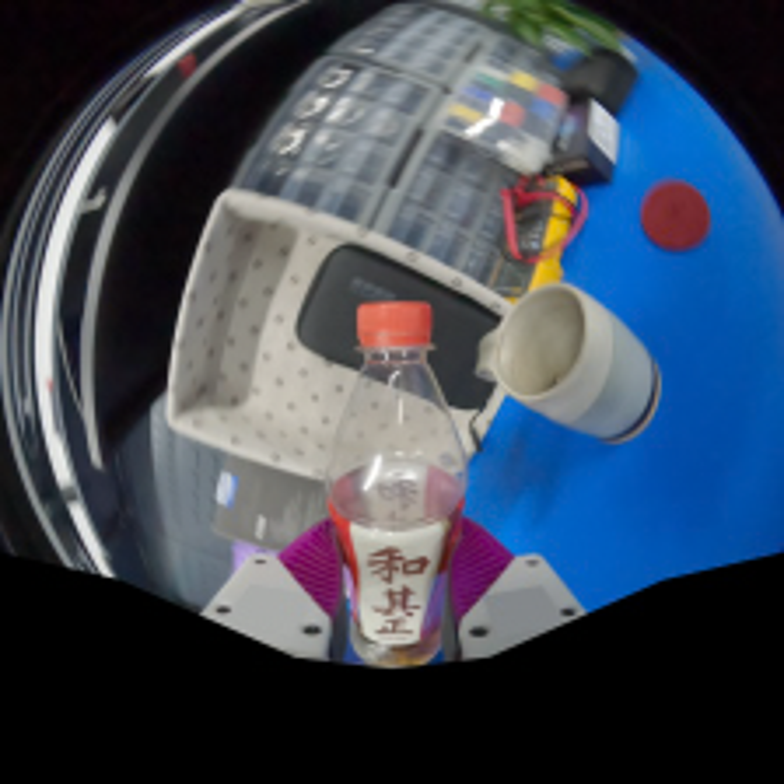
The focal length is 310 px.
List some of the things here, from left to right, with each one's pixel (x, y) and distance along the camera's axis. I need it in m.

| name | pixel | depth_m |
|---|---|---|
| black case | [355, 274] | 0.248 |
| red cable | [509, 197] | 0.296 |
| yellow multimeter | [544, 215] | 0.260 |
| white mug | [558, 351] | 0.187 |

